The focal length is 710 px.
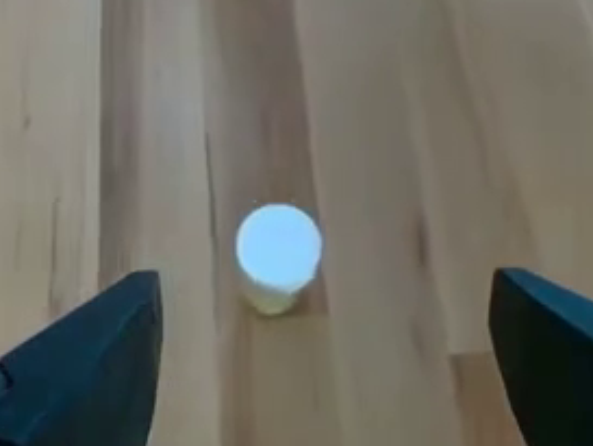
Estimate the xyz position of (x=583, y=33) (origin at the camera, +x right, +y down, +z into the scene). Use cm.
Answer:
(13.1, -8.7, 32.1)

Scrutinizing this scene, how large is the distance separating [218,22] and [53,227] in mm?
115

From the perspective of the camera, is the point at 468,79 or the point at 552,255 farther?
the point at 468,79

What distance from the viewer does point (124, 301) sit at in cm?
9.2

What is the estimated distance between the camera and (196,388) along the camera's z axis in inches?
10.27

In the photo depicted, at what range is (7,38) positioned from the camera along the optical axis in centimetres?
29.9

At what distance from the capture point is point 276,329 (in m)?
0.270

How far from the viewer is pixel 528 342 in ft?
0.314

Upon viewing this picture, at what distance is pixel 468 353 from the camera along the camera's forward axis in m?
0.273

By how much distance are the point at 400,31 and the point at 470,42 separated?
3.2cm

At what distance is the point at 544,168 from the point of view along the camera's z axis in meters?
0.299

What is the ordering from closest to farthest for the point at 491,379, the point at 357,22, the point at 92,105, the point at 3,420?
the point at 3,420, the point at 491,379, the point at 92,105, the point at 357,22

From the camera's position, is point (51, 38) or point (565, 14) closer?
point (51, 38)

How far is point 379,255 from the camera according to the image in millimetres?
282

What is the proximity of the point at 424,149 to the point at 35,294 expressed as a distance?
0.167 meters

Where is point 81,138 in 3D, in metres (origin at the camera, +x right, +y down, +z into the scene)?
(-0.089, -0.035, 0.287)

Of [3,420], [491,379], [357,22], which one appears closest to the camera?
[3,420]

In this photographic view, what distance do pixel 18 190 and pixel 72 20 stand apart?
0.268 ft

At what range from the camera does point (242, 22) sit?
31.0 centimetres

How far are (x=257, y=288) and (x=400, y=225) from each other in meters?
0.084

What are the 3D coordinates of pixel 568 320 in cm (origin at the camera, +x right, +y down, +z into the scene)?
(3.3, 1.2, 8.7)

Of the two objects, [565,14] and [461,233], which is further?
[565,14]

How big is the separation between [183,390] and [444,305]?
0.104m
